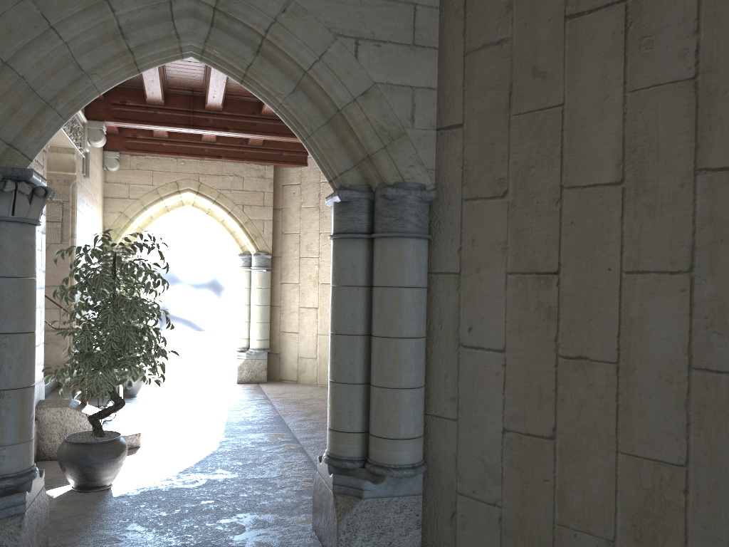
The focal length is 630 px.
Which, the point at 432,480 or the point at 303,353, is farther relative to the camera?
the point at 303,353

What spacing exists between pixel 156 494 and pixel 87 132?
413cm

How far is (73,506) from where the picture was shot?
142 inches

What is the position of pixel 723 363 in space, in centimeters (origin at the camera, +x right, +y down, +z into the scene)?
(121, 20, 212)

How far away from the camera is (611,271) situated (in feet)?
7.87

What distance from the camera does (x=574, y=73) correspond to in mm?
2510

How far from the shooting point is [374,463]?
2925 millimetres

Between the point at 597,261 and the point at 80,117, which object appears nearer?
the point at 597,261

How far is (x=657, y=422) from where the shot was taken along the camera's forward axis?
2.28m

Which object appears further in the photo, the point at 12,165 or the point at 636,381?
the point at 12,165

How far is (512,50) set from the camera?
272 centimetres

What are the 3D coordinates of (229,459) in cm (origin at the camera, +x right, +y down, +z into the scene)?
(-100, 116, 468)

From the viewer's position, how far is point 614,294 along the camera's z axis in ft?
7.85

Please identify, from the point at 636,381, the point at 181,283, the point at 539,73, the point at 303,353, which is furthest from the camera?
the point at 181,283

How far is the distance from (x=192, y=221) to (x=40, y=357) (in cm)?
567

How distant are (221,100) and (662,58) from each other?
4.91 metres

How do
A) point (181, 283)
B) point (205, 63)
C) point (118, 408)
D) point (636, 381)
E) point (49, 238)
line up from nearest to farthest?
point (636, 381) → point (205, 63) → point (118, 408) → point (49, 238) → point (181, 283)

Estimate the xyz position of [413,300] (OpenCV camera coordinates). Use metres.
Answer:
(0.23, -0.01, 2.89)

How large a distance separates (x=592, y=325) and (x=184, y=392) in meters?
6.12

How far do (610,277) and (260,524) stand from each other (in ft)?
7.23

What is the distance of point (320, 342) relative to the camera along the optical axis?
27.6 ft

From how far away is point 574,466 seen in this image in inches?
98.6

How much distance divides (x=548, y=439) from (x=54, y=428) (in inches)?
141
